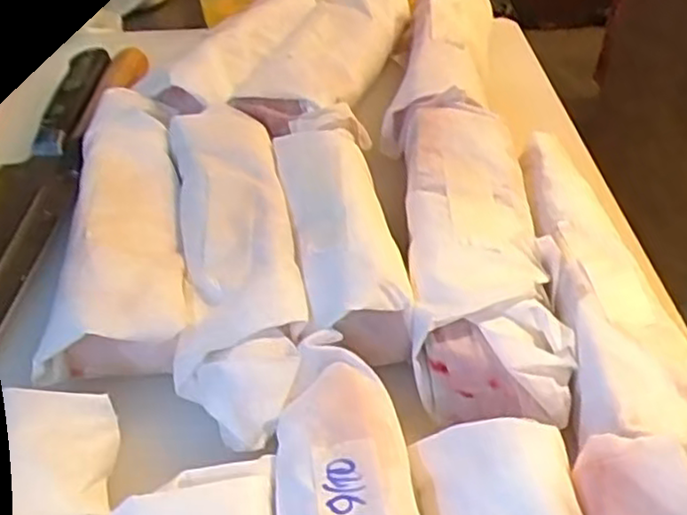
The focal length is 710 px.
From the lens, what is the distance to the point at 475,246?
0.323m

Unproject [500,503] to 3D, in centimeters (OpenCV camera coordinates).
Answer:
(5.1, 8.0, 23.1)

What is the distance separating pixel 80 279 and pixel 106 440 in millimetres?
69

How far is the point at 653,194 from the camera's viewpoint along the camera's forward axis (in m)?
1.508

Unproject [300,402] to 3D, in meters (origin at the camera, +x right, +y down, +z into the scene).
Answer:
(-0.017, 0.057, 0.277)

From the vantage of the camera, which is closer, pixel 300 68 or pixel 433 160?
pixel 433 160

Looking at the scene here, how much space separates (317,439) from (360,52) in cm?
29.0

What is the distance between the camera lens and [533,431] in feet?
0.812

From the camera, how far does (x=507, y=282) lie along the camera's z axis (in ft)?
1.020

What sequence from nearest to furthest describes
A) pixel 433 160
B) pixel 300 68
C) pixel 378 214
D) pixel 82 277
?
pixel 82 277
pixel 378 214
pixel 433 160
pixel 300 68

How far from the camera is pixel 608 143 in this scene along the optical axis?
4.945ft

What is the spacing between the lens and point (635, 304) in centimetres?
30.8

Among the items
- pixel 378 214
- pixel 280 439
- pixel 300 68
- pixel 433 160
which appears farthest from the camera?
pixel 300 68

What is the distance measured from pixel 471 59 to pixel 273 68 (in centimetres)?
12.7

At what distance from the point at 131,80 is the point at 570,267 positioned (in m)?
0.309

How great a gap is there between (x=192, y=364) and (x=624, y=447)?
0.172 m

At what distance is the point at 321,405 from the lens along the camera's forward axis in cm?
27.3

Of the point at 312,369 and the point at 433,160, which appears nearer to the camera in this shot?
the point at 312,369

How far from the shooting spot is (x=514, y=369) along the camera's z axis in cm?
28.3

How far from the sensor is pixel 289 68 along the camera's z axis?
0.425m

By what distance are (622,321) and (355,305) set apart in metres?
0.113

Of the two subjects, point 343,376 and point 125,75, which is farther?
point 125,75

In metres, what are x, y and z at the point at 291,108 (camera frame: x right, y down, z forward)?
(-0.030, -0.087, 0.414)
